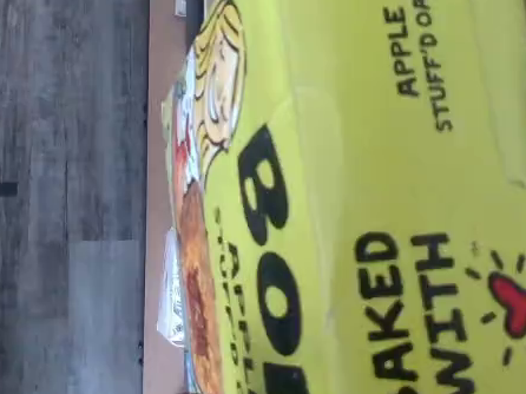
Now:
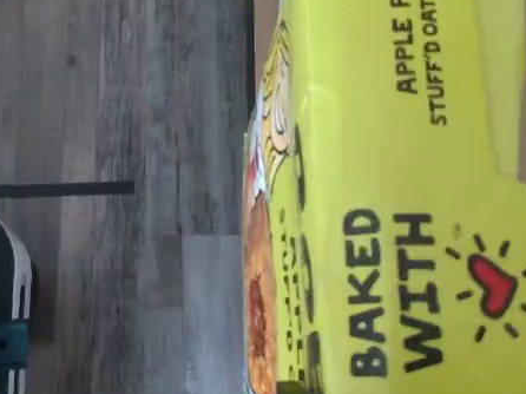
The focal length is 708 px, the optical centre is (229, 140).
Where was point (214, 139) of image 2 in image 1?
[107, 136]
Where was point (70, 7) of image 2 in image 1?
out of view
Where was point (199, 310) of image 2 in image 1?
[85, 321]
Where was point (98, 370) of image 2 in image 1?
out of view
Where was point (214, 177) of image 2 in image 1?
[105, 178]
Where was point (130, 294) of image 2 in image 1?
[9, 305]
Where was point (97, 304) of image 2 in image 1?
out of view
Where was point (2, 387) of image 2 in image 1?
out of view
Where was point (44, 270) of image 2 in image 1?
out of view
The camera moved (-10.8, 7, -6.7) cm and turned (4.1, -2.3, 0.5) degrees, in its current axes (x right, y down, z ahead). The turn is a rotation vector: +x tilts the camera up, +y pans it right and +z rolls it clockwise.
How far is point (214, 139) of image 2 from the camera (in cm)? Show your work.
Match in image 1: (107, 136)
Lens distortion: small
Corrected for the turn = (107, 136) rotated by (-4.1, 2.3, -0.5) degrees = (136, 188)
Disparity in x = 136 − 214 = -78 px
Pixels from centre = 136 − 229 = -93 px
Depth = (focal length × move right − pixels from centre × move ahead) ÷ disparity = (708 × (-10.8) − (-93) × (-6.7)) ÷ (-78) = (-7646.4 − 623.1) ÷ (-78) = -8269.5 ÷ (-78) = 106.0 cm
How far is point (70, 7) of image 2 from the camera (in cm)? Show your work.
Match in image 1: out of view, so can't triangulate
Depth ≈ 110.9 cm
